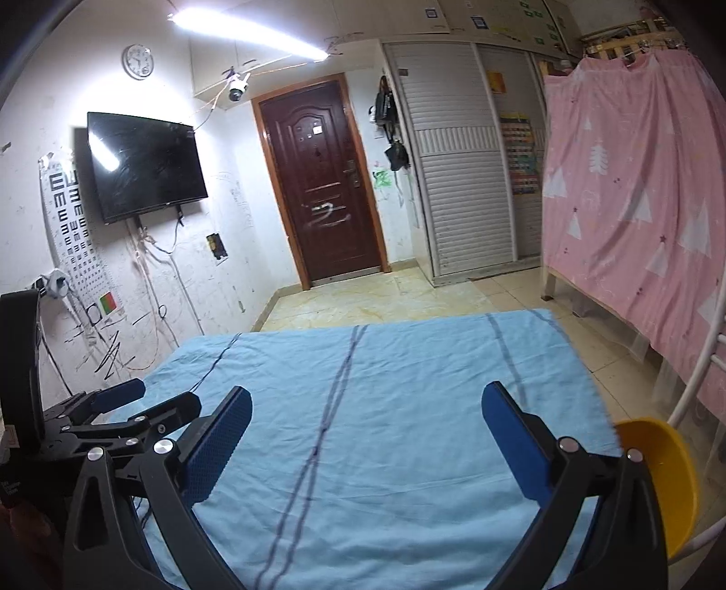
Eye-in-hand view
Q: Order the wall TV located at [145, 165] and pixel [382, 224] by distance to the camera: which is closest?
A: The wall TV located at [145, 165] is closer.
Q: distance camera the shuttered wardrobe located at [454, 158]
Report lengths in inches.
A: 68.9 in.
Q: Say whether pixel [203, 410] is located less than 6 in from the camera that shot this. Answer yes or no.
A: no
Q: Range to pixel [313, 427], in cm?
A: That's 22.4 cm.
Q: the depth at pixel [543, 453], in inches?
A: That's 2.4 in.
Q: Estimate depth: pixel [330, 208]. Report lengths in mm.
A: 2509 mm, roughly.
